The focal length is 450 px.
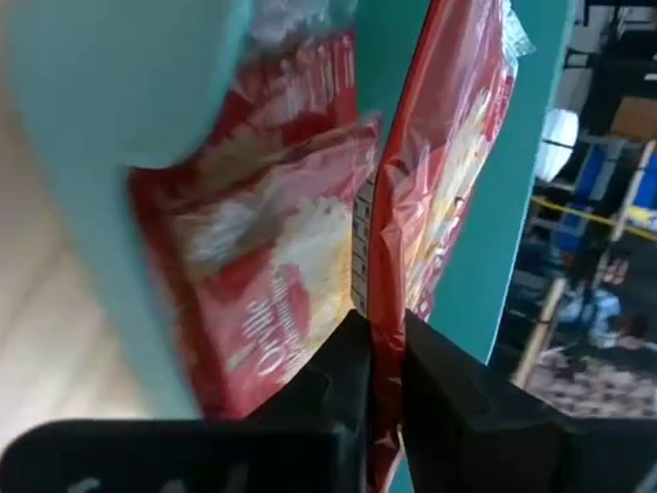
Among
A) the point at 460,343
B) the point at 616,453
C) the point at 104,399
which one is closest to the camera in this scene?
the point at 616,453

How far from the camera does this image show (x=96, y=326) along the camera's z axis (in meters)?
0.188

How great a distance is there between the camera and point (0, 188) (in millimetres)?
144

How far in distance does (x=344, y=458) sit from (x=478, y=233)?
219 millimetres

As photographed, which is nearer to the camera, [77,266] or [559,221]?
[77,266]

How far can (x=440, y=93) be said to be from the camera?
0.334 ft

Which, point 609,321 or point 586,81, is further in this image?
point 586,81

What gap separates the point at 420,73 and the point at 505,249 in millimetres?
164

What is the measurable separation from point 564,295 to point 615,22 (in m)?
3.351

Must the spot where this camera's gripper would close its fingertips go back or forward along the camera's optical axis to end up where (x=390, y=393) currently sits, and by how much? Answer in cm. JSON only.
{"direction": "back", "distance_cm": 2.0}

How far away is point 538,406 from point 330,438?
0.040 metres

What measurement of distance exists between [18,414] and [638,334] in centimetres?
289.4

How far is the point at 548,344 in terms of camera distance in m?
2.369

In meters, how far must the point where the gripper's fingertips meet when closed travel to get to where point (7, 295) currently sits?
0.135

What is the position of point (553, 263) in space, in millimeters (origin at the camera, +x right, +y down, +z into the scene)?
(1293, 98, 2491)

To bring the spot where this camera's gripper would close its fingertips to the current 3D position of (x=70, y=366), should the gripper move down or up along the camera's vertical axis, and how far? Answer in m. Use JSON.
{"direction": "down", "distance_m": 0.030}

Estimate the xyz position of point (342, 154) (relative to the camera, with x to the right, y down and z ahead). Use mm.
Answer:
(5, -34, 163)

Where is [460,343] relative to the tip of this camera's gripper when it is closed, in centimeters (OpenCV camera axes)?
(7.1, 4.3, 17.2)

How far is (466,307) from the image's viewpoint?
10.55 inches

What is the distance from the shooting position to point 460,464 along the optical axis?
0.204 feet

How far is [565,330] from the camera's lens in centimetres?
247.1

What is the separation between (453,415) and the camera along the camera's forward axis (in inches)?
2.50

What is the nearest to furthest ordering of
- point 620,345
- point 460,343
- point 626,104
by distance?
point 460,343 → point 620,345 → point 626,104

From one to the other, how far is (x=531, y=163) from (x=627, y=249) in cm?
265.4

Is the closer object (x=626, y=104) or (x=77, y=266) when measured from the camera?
(x=77, y=266)

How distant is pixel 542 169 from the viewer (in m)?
2.217

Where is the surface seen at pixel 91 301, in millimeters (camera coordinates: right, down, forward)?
(-96, 23, 182)
